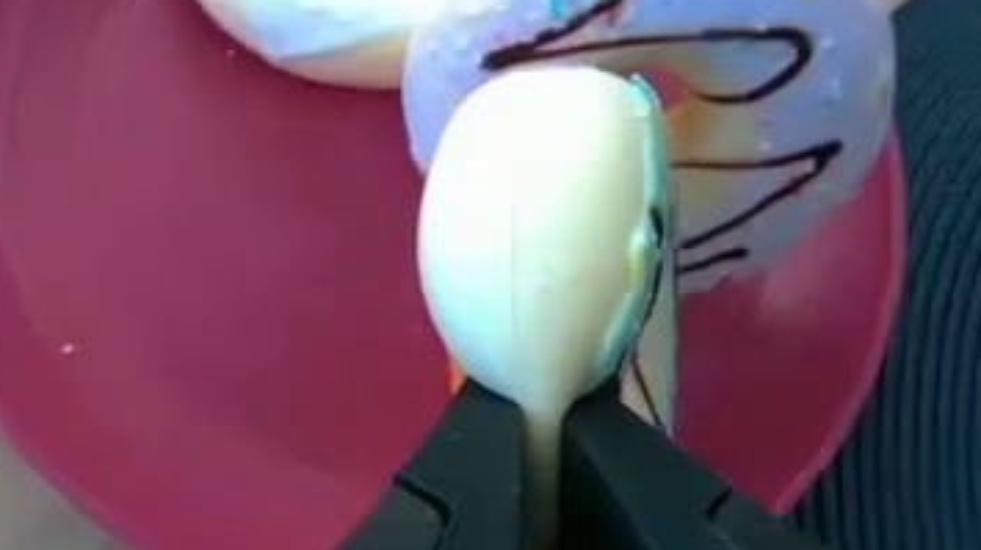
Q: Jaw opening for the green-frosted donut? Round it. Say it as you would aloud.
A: Three centimetres
